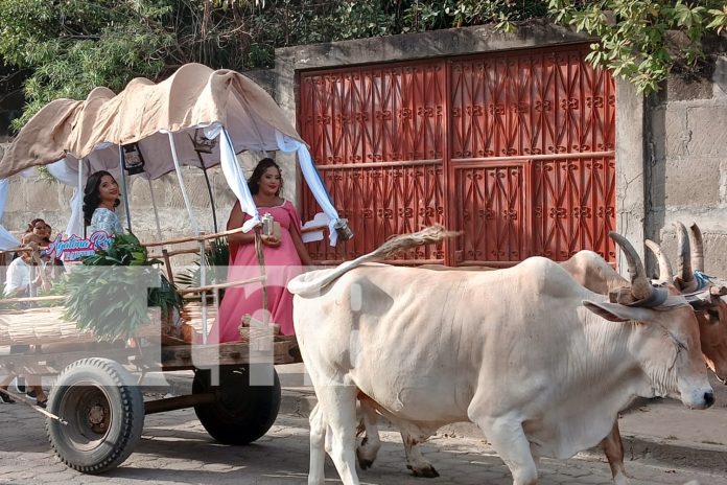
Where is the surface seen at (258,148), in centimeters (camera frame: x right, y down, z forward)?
(-81, -72, 779)

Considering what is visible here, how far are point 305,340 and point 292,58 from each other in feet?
17.4

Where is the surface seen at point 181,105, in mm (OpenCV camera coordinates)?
(-1222, -921, 6770)

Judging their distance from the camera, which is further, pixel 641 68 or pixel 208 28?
pixel 208 28

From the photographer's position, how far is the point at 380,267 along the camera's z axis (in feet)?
19.0

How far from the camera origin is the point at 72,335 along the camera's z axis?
6625 mm

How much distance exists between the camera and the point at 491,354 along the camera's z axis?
200 inches

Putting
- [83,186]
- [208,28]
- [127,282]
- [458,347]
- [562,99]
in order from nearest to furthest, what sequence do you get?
1. [458,347]
2. [127,282]
3. [83,186]
4. [562,99]
5. [208,28]

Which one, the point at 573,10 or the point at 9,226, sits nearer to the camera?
the point at 573,10

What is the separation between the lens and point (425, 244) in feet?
18.6

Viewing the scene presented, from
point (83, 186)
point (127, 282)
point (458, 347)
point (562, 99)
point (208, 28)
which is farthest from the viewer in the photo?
point (208, 28)

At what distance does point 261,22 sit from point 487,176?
3393 mm

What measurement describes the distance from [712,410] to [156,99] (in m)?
4.72

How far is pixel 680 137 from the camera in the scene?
846 centimetres

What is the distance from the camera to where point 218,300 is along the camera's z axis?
272 inches

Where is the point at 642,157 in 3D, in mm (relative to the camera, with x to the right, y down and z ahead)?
(2382, -726, 8609)

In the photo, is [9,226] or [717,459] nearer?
[717,459]

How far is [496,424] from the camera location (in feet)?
16.3

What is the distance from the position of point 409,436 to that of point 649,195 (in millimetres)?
3622

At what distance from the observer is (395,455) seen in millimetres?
7102

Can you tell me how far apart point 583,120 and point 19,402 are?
18.9 ft

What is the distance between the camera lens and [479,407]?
16.5 ft

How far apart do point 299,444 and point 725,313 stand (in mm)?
3196
